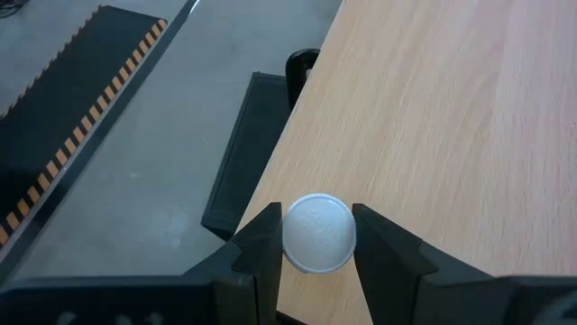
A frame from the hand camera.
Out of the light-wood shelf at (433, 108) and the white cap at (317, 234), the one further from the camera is the light-wood shelf.
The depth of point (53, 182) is 134.8 cm.
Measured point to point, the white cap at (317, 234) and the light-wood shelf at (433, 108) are 13.2 cm apart.
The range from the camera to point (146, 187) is 129.2 cm.
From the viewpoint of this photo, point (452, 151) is 17.2 cm away.
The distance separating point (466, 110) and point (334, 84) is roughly 8.5 cm.
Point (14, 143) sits 143.0 cm from the camera.
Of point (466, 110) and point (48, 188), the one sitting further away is point (48, 188).
